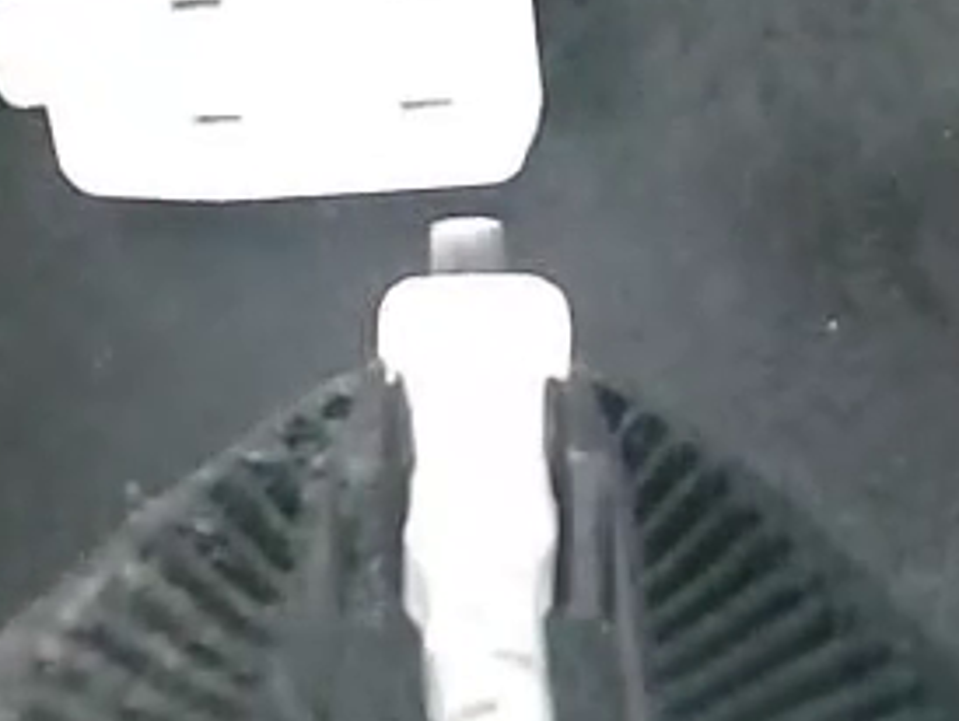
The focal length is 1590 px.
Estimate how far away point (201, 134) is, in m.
0.16
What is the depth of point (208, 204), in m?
0.18
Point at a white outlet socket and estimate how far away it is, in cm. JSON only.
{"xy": [281, 33], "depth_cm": 15.7}
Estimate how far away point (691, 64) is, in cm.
17.3
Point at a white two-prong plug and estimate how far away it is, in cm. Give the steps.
Pixel: (474, 530)
Opposite edges: (404, 528), (558, 528)
Size in pixels = 558 - 404 = 154 px
Real size ≈ 1.2 cm
Distance = focal length * real size / size in pixels = 1590 * 1.2 / 154 = 12.4 cm
